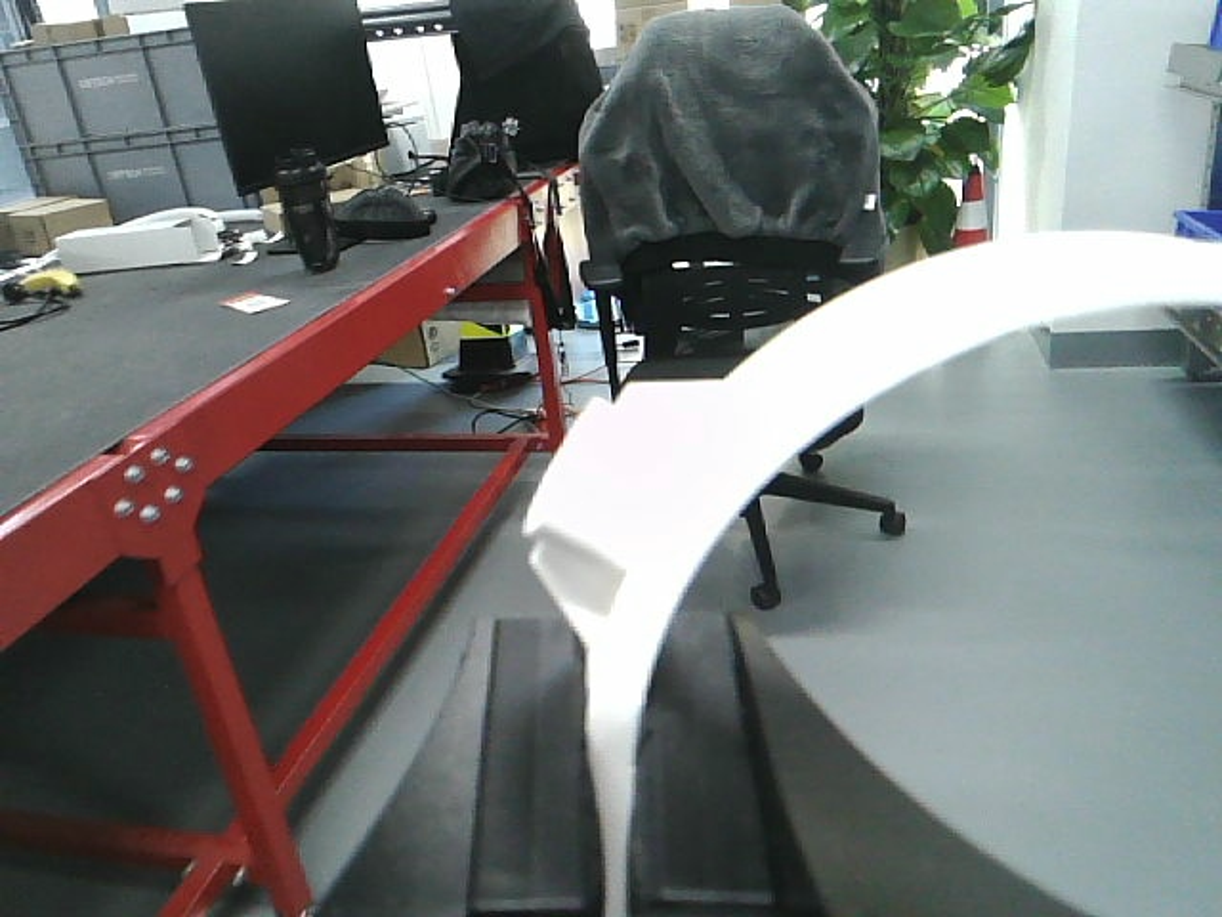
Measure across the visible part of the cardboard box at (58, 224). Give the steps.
Physical span ≈ 21.9 cm
Opposite edges: (14, 236), (109, 212)
Span in pixels = √((109 - 14)² + (236 - 212)²) = 98 px
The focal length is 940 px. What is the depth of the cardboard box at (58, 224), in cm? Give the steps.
Distance from the camera = focal length · physical span / span in pixels = 940 · 21.9 / 98 = 210.1 cm
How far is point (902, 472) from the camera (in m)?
2.28
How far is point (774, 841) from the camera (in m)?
0.07
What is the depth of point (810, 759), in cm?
8.1
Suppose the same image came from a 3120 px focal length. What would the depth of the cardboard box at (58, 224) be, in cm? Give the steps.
Distance from the camera = focal length · physical span / span in pixels = 3120 · 21.9 / 98 = 697.2 cm
